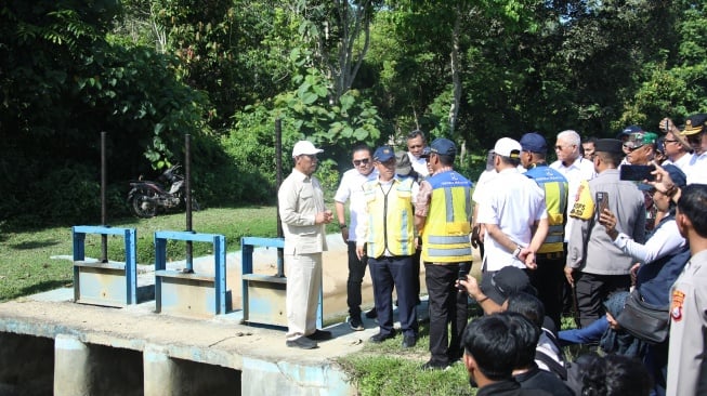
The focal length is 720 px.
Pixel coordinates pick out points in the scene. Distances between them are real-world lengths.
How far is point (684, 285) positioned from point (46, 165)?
13.4m

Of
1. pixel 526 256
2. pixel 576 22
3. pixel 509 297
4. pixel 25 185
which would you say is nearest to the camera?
pixel 509 297

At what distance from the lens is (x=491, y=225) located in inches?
209

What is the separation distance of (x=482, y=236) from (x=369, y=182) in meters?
1.13

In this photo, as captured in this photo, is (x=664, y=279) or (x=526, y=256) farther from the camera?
(x=526, y=256)

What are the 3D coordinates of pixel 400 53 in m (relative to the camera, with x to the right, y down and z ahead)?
(1.57, -4.88, 24.38)

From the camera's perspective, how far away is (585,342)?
4539mm

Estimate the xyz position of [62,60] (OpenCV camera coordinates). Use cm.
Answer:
(-548, -260, 1359)

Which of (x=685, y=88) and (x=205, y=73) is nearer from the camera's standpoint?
(x=205, y=73)

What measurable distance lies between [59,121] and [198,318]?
802cm

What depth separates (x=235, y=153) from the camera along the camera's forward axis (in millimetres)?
16938

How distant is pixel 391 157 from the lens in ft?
20.1

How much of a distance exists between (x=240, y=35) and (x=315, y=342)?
50.6 feet

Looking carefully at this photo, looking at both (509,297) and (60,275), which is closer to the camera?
(509,297)

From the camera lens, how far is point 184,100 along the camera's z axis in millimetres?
15234

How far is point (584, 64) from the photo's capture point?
23.9 meters

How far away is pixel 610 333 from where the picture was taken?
4188mm

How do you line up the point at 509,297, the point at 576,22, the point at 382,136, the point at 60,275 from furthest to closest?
the point at 576,22, the point at 382,136, the point at 60,275, the point at 509,297

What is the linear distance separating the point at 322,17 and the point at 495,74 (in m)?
7.15

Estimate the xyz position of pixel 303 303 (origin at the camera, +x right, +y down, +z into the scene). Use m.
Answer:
(-0.43, 0.91, 6.24)

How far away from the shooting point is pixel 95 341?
7.10 meters

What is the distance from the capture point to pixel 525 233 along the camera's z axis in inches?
211

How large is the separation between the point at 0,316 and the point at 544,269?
224 inches
